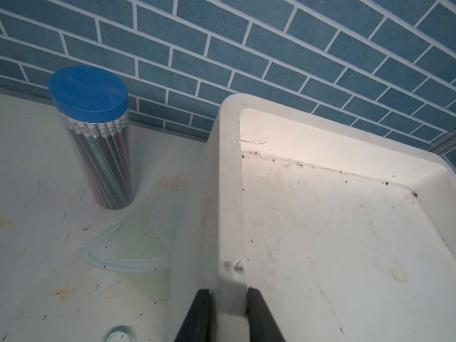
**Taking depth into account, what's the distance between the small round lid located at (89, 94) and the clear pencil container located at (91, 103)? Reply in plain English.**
It comes to 10 millimeters.

